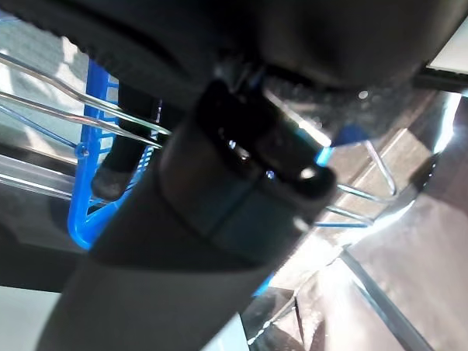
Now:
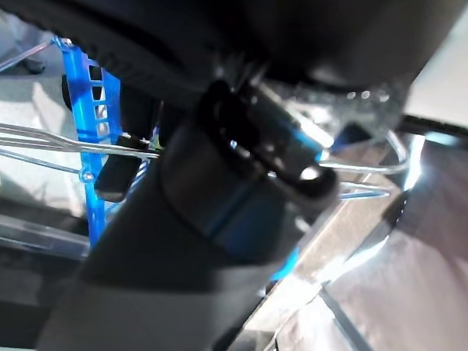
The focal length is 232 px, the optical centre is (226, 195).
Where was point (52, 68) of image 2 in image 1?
hidden
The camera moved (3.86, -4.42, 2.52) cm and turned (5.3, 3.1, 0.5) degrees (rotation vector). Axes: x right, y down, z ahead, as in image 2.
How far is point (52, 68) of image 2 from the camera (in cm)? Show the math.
Same point in image 1: hidden, so can't triangulate
Estimated depth ≈ 40.6 cm
